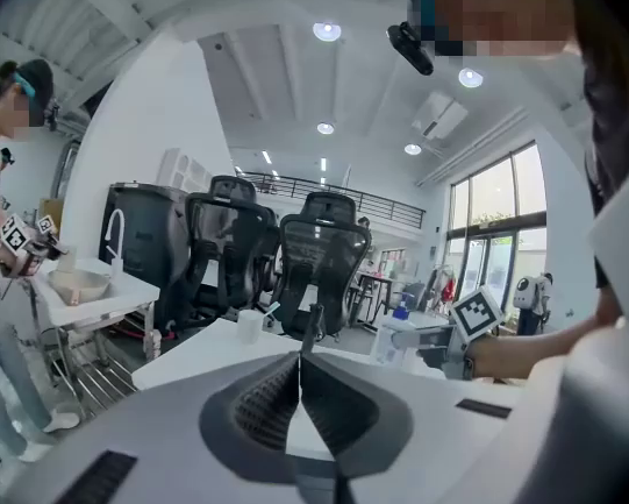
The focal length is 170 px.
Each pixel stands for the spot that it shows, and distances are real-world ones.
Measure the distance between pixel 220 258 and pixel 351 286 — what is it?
2.874 ft

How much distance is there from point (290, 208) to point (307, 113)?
3.414 m

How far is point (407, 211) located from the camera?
20.222ft

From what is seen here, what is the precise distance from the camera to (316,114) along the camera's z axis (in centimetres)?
524.9

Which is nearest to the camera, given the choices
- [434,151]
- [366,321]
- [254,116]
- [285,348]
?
[285,348]

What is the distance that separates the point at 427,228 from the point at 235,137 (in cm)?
761.9

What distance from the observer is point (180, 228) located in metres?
1.001

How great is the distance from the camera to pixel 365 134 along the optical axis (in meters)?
5.579

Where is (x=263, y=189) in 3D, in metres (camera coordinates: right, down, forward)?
(-1.835, -2.332, 6.117)

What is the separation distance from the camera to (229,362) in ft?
1.275

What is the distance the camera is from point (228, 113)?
508.7 cm

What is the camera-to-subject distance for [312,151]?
5.841 m

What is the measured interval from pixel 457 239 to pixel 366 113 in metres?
4.611

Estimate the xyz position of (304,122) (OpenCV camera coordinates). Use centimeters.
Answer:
(-26.9, -451.4, 543.1)

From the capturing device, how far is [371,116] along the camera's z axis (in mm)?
4733

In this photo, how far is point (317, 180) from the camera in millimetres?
6182

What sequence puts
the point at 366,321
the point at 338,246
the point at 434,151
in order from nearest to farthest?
1. the point at 338,246
2. the point at 366,321
3. the point at 434,151

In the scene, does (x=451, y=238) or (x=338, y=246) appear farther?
(x=451, y=238)

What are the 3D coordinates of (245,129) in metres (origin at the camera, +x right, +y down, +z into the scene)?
(-2.380, -4.519, 5.458)

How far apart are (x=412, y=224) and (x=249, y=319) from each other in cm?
693.6

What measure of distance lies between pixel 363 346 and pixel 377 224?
513.8cm

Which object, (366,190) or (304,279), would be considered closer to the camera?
(304,279)

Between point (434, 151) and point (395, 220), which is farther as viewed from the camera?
point (395, 220)
